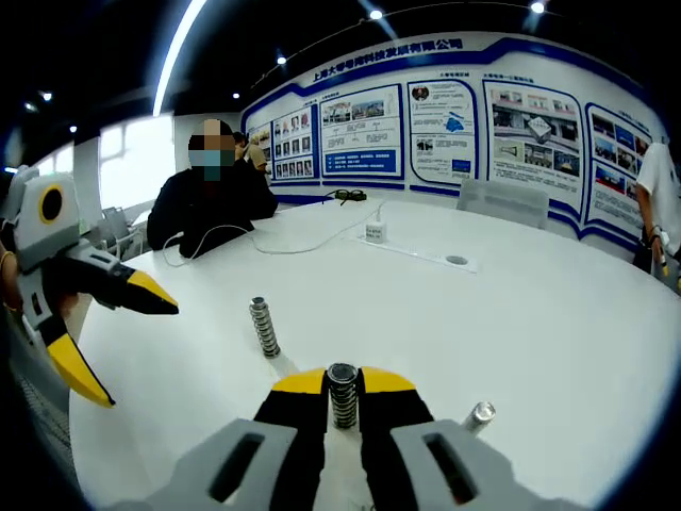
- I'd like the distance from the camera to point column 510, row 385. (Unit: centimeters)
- 12.8 centimeters
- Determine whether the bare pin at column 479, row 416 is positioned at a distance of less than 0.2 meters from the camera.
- yes
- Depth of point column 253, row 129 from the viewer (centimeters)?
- 348.6 centimeters
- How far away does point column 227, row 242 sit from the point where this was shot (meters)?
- 0.510 meters
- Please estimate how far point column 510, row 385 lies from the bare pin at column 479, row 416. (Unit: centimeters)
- 10.5 centimeters
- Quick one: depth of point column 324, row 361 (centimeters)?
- 17.9 centimeters
